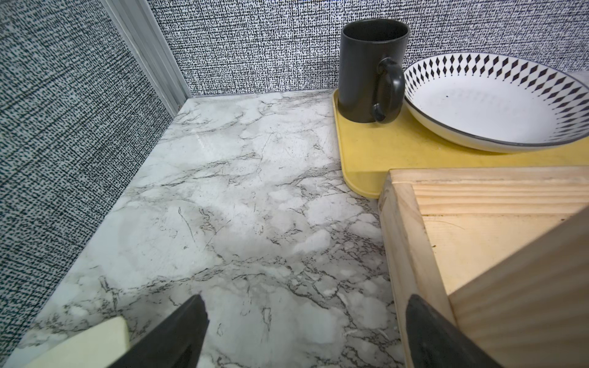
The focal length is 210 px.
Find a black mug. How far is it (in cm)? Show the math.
Location: (367, 97)
Edge pixels: (339, 68), (403, 72)
Apparent size = √((403 - 339)² + (72 - 68)²) = 64 px
Real size ≈ 7.9 cm
Depth = focal length × real size / apparent size = 210 × 7.9 / 64 = 25.9 cm
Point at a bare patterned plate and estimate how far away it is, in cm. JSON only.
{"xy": [495, 102], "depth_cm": 28.1}
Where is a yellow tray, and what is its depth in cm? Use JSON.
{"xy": [397, 144], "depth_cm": 25.6}
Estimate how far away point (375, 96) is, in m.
0.26
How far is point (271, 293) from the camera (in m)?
0.17
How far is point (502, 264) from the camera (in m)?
0.09
